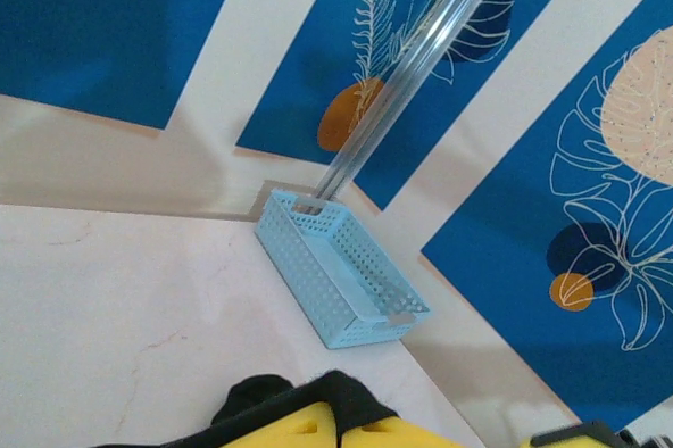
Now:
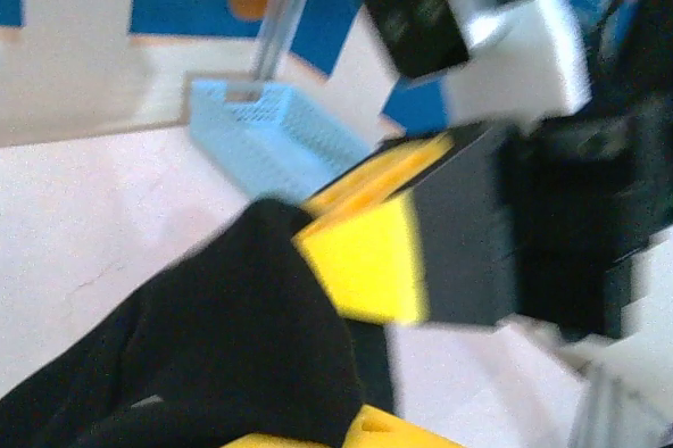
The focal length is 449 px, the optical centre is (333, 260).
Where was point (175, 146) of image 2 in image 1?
[242, 237]
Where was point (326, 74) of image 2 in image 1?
[380, 208]
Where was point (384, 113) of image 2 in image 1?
[422, 251]
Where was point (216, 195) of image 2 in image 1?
[268, 286]
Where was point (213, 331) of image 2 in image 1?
hidden
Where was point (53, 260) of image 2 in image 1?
[132, 319]
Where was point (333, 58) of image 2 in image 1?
[389, 197]
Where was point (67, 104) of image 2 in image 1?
[169, 187]
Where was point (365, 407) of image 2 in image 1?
on the gripper
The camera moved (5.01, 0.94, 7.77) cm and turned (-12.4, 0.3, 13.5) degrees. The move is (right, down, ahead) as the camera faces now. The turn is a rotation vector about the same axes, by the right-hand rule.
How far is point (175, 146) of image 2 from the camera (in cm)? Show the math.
In image 1: (242, 237)
Lens distortion: small
Without the rotation = (242, 237) rotated by (12.4, -0.3, -13.5) degrees = (222, 161)
Parallax in x = 222 - 175 = 47 px
Pixels from centre = 222 - 333 = -111 px
Depth = (focal length * move right - pixels from centre * move ahead) / parallax = (449 * 5.01 - (-111) * 7.77) / 47 = (2249.49 - (-862.47)) / 47 = 3111.96 / 47 = 66.2 cm
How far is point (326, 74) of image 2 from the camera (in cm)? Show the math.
In image 1: (380, 208)
Lens distortion: small
Without the rotation = (380, 208) rotated by (12.4, -0.3, -13.5) degrees = (354, 96)
Parallax in x = 354 - 326 = 28 px
Pixels from centre = 354 - 333 = 21 px
Depth = (focal length * move right - pixels from centre * move ahead) / parallax = (449 * 5.01 - 21 * 7.77) / 28 = (2249.49 - 163.17) / 28 = 2086.32 / 28 = 74.5 cm
